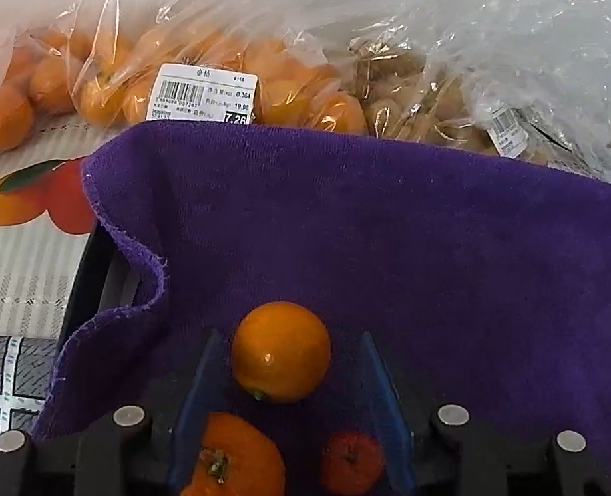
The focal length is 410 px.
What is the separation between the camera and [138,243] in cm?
13.1

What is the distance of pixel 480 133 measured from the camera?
20.7 cm

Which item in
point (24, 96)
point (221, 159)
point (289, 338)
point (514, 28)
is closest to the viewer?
point (289, 338)

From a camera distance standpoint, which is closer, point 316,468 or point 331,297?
point 316,468

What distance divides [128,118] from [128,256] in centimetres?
10.6

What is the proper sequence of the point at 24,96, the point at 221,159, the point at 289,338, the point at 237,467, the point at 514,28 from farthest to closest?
the point at 514,28
the point at 24,96
the point at 221,159
the point at 289,338
the point at 237,467

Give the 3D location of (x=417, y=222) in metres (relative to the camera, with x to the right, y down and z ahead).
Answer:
(0.054, -0.012, 0.191)

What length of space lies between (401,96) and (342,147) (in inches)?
2.83

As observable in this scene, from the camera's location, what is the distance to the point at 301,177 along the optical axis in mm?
174

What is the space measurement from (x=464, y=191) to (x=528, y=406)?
106 millimetres

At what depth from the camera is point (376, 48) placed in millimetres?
228

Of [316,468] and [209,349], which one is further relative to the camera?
[316,468]

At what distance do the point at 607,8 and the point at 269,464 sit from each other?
0.320 meters

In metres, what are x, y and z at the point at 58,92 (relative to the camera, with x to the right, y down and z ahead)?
(-0.148, -0.093, 0.202)

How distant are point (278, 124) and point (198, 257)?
0.261 feet

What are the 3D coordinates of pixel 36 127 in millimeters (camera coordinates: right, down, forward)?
(-166, -73, 205)

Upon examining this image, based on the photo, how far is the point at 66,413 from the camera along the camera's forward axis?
0.099 meters

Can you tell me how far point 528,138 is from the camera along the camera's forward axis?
0.705 feet

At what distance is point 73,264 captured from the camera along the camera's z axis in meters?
0.163

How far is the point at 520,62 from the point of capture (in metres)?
0.227

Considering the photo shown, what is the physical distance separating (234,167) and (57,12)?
20.9 cm

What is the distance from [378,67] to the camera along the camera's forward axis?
227 millimetres

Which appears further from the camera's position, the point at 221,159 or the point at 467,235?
the point at 467,235
